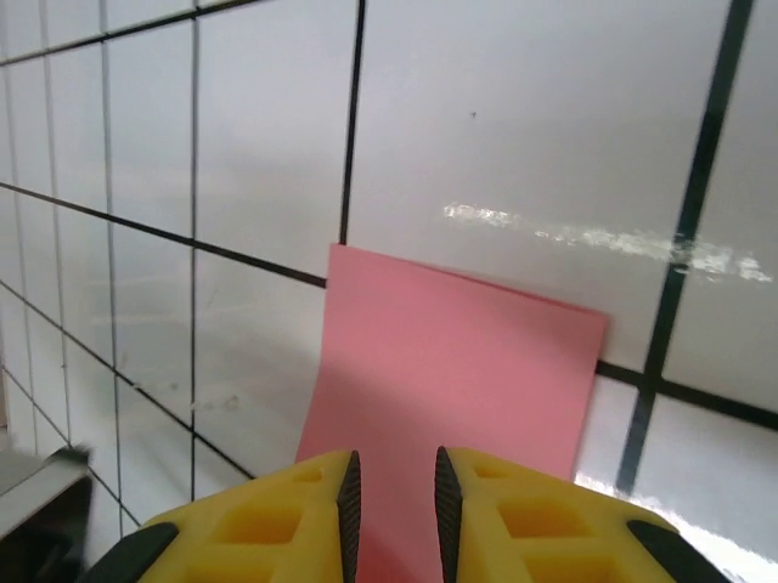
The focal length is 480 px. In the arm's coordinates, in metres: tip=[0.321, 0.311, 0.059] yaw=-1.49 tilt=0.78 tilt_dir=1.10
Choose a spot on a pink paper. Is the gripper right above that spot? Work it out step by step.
Pink paper: at (439, 358)
Going straight down, the gripper lands at: (514, 409)
Offset right in the picture ≈ -0.024 m
Offset up in the picture ≈ 0.011 m
Picture right, in the arm's axes = (cos(yaw), sin(yaw)) = (cos(-1.49), sin(-1.49)) = (0.081, -0.997)
Picture up, in the arm's axes = (-sin(yaw), cos(yaw)) = (0.997, 0.081)
Move = offset right * picture right + offset up * picture up = -0.024 * (0.081, -0.997) + 0.011 * (0.997, 0.081) = (0.009, 0.025) m
Target = tip + move = (0.321, 0.311) + (0.009, 0.025) = (0.330, 0.336) m
Distance to move = sqrt(0.009^2 + 0.025^2) = 0.027 m
Lined up (within 0.02 m)? 0.027 >= 0.02, so no
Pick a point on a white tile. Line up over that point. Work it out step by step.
White tile: at (150, 79)
Going straight down, the gripper lands at: (514, 409)
Offset right in the picture ≈ -0.191 m
Offset up in the picture ≈ 0.133 m
Picture right, in the arm's axes = (cos(yaw), sin(yaw)) = (cos(-1.49), sin(-1.49)) = (0.081, -0.997)
Picture up, in the arm's axes = (-sin(yaw), cos(yaw)) = (0.997, 0.081)
Move = offset right * picture right + offset up * picture up = -0.191 * (0.081, -0.997) + 0.133 * (0.997, 0.081) = (0.117, 0.201) m
Target = tip + move = (0.321, 0.311) + (0.117, 0.201) = (0.438, 0.512) m
Distance to move = sqrt(0.117^2 + 0.201^2) = 0.233 m
Lined up before moving (within 0.02 m)? 0.233 >= 0.02, so no
